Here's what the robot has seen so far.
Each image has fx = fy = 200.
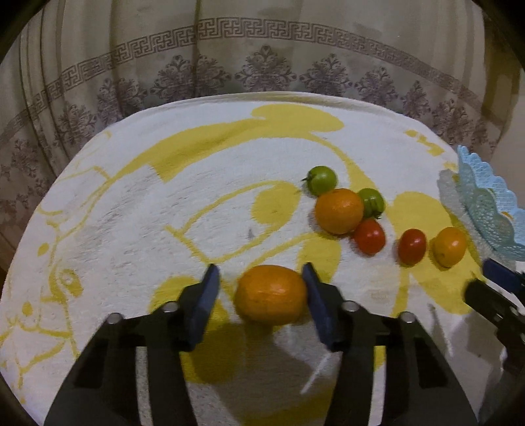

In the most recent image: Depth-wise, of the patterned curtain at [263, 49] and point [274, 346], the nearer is point [274, 346].
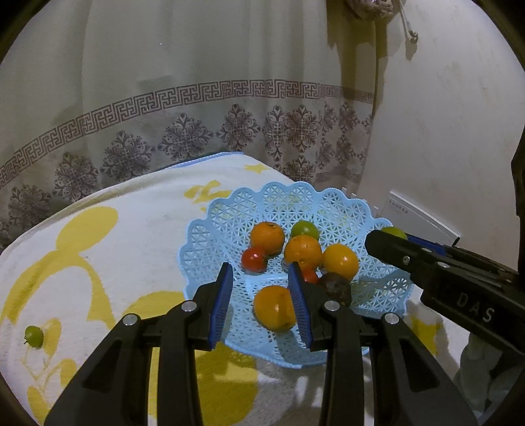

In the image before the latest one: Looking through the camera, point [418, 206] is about 0.176 metres away.
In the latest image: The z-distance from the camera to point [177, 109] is 0.405 metres.
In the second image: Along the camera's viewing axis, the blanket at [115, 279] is 0.194 metres out.
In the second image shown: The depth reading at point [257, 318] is 0.157 metres.
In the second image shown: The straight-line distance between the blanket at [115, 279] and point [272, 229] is 0.205 metres.
